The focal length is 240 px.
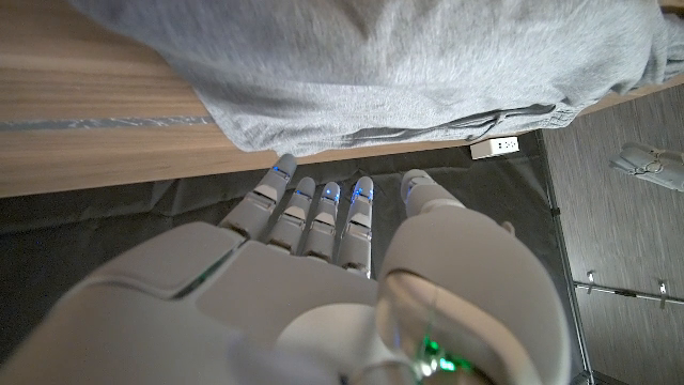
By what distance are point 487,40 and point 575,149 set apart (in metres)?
2.079

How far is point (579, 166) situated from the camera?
1.552m

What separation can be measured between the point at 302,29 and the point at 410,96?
152 millimetres

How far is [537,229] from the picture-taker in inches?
33.27

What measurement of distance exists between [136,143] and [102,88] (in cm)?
10.9

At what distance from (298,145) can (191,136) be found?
123 millimetres

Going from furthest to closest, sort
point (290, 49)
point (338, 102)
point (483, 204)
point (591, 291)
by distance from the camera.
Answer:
point (591, 291)
point (483, 204)
point (338, 102)
point (290, 49)

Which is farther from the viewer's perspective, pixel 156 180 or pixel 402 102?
pixel 156 180

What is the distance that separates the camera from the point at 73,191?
0.371 metres

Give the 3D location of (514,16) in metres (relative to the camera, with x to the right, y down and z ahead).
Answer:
(0.101, -0.096, 0.136)

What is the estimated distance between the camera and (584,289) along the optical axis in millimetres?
1517

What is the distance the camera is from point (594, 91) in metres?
0.242

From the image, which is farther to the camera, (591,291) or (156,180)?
(591,291)

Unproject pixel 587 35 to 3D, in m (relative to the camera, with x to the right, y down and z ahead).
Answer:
(0.182, -0.109, 0.173)

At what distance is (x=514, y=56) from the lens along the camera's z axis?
155mm

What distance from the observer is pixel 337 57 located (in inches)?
4.48

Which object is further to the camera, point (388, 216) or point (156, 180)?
point (388, 216)

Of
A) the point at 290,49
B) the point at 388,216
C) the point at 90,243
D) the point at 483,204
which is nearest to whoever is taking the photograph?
the point at 290,49

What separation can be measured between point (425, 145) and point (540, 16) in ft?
1.633

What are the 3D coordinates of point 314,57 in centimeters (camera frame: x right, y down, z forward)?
(-1.1, -6.1, 11.1)

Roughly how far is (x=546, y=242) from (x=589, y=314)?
3.914 feet

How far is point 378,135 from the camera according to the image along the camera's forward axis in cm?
30.5

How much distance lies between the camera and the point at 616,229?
1422 millimetres
